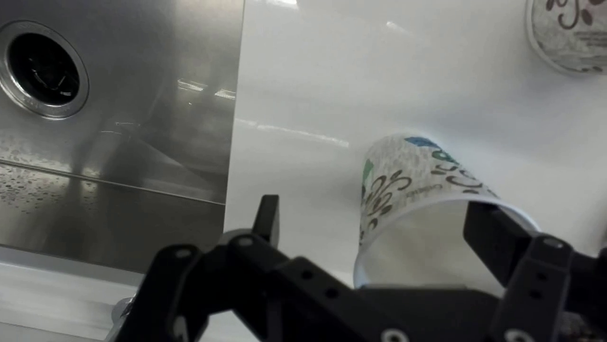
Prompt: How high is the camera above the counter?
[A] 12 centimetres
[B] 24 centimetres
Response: B

